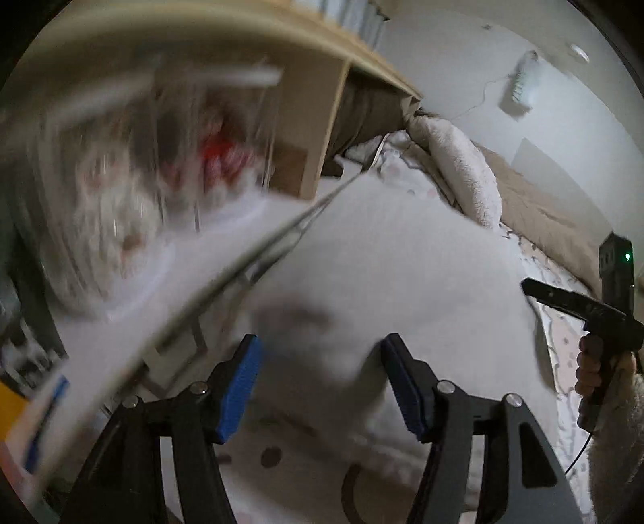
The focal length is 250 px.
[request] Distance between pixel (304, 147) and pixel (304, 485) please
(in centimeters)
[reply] 42.9 centimetres
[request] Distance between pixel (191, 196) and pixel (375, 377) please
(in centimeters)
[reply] 30.4 centimetres
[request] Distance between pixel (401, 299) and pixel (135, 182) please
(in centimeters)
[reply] 26.3 centimetres
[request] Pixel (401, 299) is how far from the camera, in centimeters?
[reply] 15.0 centimetres
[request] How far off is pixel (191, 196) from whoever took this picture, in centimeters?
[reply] 28.6 centimetres
